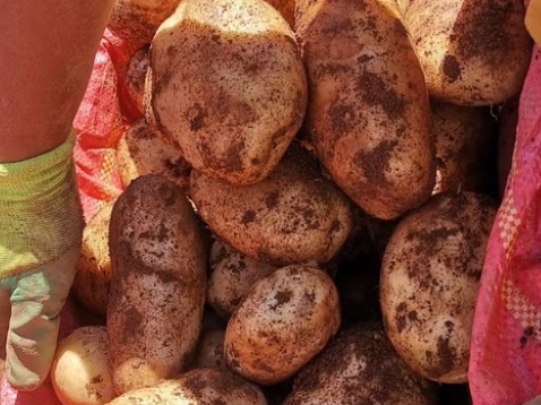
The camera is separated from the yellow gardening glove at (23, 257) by 630mm.
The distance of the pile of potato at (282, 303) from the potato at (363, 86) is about 122mm.
